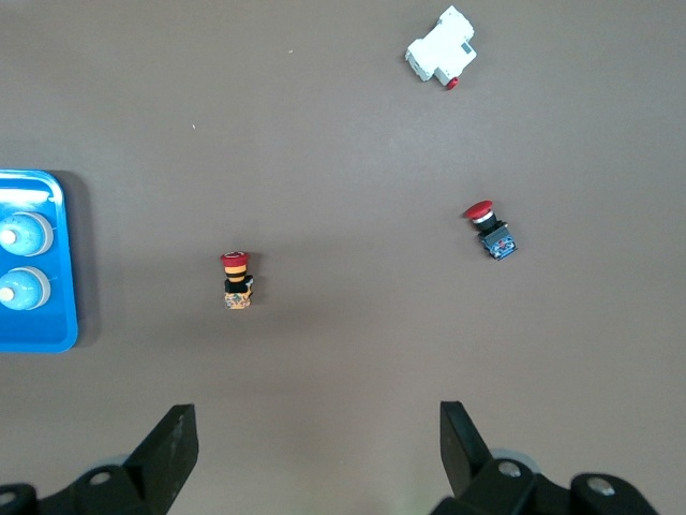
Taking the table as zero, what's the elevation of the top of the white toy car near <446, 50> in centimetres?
3.6 cm

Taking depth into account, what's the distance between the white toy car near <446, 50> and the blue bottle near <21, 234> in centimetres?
61.6 cm

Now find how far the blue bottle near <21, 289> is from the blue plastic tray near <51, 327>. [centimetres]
7.8 cm

